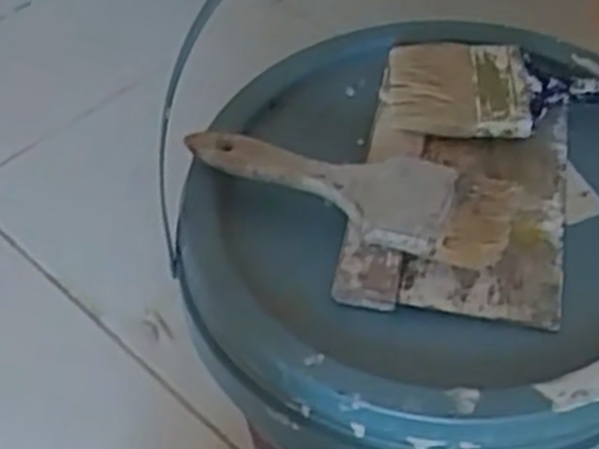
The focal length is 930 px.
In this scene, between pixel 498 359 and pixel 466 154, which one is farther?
pixel 466 154

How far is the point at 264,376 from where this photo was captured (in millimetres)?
466

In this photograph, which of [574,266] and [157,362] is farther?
[157,362]

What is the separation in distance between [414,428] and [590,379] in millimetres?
88

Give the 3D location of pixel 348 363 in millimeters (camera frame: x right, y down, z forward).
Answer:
(24, 68, 454)

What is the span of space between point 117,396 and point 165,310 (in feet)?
0.312

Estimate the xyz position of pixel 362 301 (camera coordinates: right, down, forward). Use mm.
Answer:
(32, 40, 481)

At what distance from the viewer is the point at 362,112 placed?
0.594m

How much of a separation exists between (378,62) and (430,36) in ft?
0.136

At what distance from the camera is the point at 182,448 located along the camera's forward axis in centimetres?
87.1

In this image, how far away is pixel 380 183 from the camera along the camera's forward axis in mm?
501

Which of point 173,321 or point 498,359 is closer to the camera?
point 498,359

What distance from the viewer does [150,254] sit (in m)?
1.109

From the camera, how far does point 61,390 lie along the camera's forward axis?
93.6 cm

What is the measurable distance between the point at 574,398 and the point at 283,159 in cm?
20.1

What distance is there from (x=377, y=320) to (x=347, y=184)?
2.99 inches

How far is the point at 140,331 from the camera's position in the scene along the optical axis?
3.114 feet

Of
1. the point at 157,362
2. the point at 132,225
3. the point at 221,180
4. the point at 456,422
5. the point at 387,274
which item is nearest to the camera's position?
the point at 456,422

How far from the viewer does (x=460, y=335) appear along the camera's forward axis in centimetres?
46.9

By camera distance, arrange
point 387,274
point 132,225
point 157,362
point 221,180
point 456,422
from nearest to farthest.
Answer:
point 456,422
point 387,274
point 221,180
point 157,362
point 132,225

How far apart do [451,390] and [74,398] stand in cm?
57.6

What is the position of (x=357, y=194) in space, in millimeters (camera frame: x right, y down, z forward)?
(31, -16, 497)

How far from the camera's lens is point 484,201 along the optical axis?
492 mm
